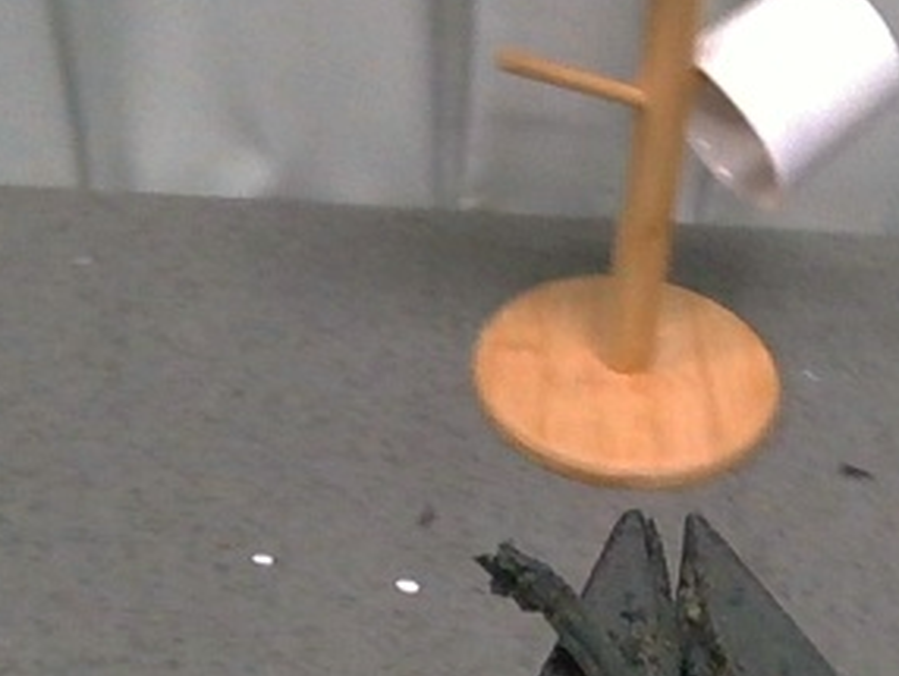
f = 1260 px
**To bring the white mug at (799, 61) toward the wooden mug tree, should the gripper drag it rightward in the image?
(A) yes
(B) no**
(B)

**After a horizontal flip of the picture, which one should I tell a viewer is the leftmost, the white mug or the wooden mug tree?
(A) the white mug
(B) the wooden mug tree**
(A)

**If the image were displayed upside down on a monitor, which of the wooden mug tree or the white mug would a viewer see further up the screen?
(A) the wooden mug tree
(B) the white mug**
(A)

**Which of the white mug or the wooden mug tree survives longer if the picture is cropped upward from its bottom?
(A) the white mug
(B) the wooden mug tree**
(A)

